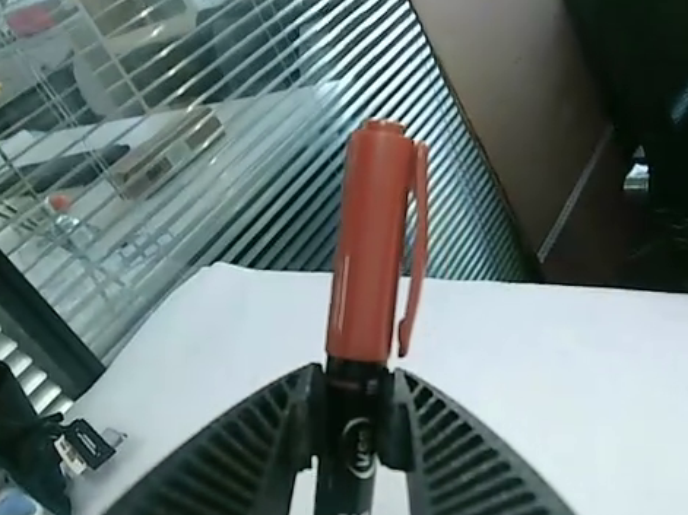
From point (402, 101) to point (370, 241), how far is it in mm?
927

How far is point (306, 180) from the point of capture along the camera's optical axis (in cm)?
90.2

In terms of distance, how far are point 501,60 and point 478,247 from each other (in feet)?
1.03

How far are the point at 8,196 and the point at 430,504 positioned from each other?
63.0cm

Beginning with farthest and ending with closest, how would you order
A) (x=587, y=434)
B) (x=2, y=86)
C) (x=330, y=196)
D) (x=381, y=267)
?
(x=330, y=196), (x=2, y=86), (x=587, y=434), (x=381, y=267)

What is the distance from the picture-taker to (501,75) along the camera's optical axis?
3.638 ft

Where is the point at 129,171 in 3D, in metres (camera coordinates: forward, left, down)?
(0.718, 0.230, -0.092)

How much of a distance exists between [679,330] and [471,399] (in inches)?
5.75

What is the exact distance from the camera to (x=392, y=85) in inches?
39.54

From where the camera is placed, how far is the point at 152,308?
0.74 m

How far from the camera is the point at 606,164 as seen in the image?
1335 mm

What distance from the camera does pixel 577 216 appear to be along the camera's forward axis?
4.211 feet

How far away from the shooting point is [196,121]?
2.556 feet

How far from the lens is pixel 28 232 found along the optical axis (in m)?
0.64

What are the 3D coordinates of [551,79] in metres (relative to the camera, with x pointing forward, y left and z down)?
(1.195, -0.373, -0.320)

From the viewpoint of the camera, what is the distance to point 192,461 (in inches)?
3.97

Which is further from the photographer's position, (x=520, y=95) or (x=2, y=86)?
(x=520, y=95)

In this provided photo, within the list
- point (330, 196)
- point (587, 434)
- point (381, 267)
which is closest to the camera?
point (381, 267)

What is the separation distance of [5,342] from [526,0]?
0.95m

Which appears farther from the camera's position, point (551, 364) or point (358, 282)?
point (551, 364)

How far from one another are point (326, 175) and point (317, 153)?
0.03 m

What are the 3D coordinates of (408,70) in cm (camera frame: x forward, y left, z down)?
(102.6, -9.9, -28.8)

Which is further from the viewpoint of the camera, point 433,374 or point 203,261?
point 203,261
